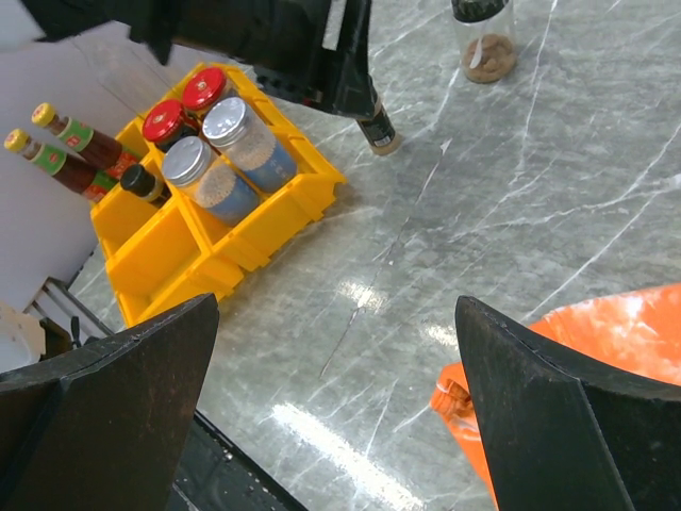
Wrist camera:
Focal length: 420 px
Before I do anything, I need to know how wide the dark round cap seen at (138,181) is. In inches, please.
1.6 in
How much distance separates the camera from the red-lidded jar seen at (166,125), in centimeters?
52.4 cm
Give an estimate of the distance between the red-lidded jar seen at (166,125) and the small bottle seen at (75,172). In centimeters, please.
21.2 cm
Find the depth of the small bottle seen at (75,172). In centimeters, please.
62.4 cm
